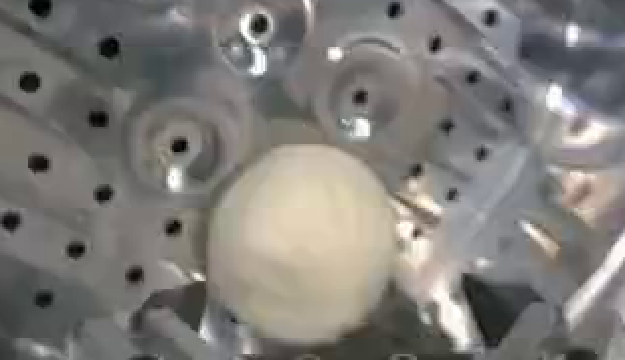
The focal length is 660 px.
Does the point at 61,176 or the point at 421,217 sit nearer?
the point at 61,176

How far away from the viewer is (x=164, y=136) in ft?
0.75

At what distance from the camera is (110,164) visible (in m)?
0.23

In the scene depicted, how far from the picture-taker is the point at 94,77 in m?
0.21

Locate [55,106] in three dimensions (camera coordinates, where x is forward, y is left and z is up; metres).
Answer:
(0.210, 0.083, 0.024)

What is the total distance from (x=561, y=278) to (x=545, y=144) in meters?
0.06

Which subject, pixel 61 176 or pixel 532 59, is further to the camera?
pixel 532 59

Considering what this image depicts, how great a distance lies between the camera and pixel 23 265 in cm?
22.3

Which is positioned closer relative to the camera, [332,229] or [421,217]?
[332,229]

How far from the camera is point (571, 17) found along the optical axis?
27.0cm

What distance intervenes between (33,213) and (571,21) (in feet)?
0.72

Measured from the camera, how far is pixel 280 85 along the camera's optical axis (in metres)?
0.24

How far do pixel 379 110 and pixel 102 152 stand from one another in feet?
0.35

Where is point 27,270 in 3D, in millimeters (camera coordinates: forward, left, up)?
(224, 96, -30)

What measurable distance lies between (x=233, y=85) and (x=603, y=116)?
147mm

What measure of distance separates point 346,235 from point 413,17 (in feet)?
0.29

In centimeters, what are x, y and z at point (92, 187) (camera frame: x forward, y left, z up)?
(22.5, 7.5, -0.2)

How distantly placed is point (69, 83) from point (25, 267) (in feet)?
0.21

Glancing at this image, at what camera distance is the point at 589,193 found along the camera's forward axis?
261mm

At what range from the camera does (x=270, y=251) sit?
0.731ft

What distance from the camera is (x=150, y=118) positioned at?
225mm
